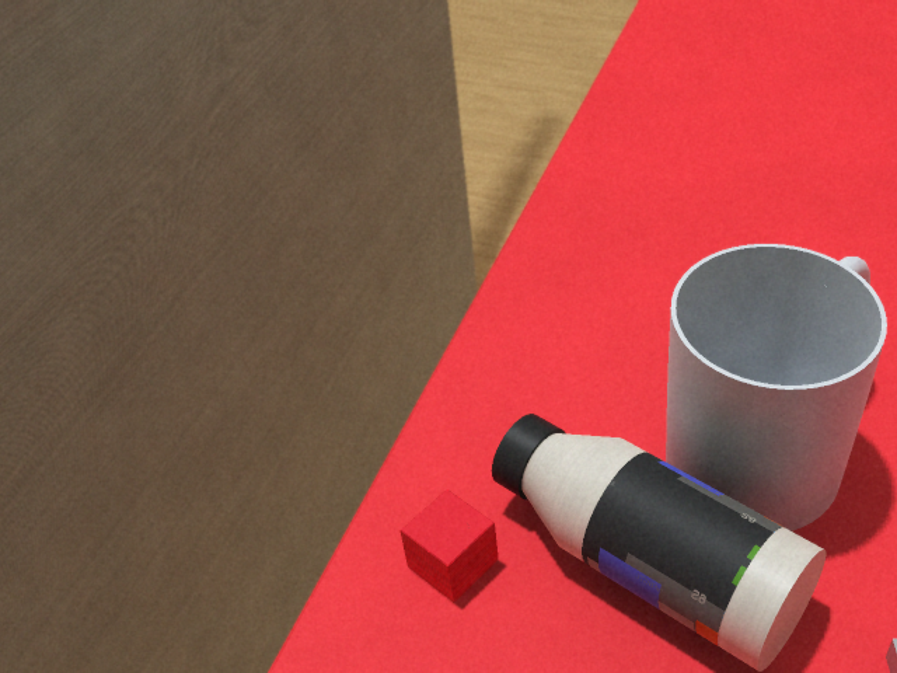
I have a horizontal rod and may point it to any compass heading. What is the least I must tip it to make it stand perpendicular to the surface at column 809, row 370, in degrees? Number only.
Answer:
2
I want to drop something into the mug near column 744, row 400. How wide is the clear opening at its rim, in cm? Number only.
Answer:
7.1
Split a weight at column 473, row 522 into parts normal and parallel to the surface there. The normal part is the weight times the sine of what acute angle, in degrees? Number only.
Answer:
90
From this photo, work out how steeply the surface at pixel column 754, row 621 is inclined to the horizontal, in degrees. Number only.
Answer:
55
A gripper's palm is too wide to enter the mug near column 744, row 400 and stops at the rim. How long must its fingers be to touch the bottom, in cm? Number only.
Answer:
7.8
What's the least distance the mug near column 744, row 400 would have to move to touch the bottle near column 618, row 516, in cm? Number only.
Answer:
0.6
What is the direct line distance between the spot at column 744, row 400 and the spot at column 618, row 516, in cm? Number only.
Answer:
5.8
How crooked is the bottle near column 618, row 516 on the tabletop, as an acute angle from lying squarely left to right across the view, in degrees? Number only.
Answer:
41
